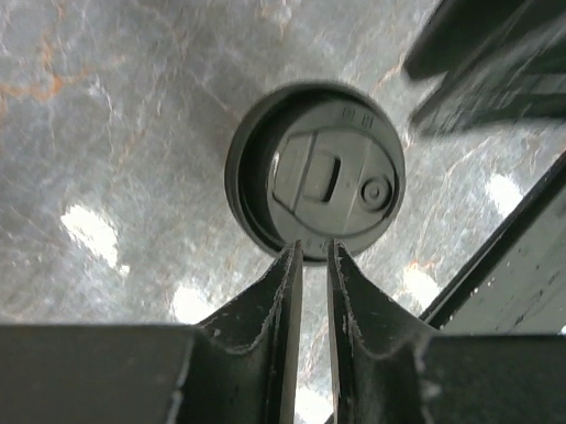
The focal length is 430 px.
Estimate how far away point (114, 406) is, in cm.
3.0
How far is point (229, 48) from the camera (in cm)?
26.7
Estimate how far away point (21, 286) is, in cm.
24.6
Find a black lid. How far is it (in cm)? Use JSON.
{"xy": [315, 173], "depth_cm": 18.8}
